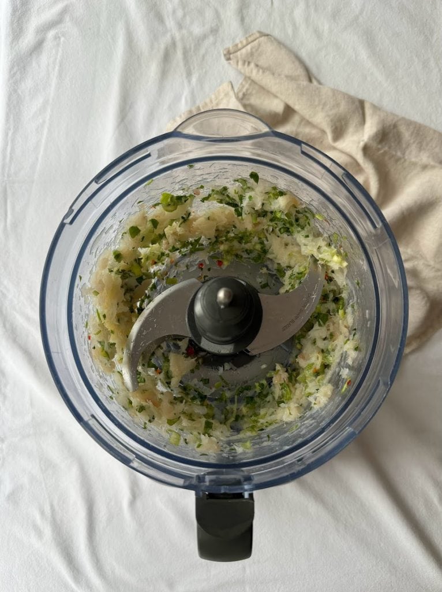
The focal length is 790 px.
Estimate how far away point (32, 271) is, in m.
0.540
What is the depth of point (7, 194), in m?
0.548
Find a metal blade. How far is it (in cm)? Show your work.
Position in the image: (157, 326)
Opposite edges: (123, 379), (193, 278)
Size in pixels = √((193 − 123)² + (379 − 278)²) = 123 px
Real size ≈ 7.3 cm
Distance from the camera = focal length × real size ÷ size in pixels = 790 × 7.3 ÷ 123 = 46.9 cm
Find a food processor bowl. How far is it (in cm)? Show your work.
Position in the image: (366, 280)
Opposite edges: (217, 109), (235, 557)
Size in pixels = √((235 − 217)² + (557 − 109)²) = 448 px
Real size ≈ 25.3 cm
Distance from the camera = focal length × real size ÷ size in pixels = 790 × 25.3 ÷ 448 = 44.6 cm
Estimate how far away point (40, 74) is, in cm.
54.9
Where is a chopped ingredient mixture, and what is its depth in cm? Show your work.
Position in the image: (203, 252)
Opposite edges: (197, 446), (253, 171)
Size in pixels = √((253 − 197)² + (446 − 171)²) = 281 px
Real size ≈ 17.3 cm
Distance from the camera = focal length × real size ÷ size in pixels = 790 × 17.3 ÷ 281 = 48.6 cm
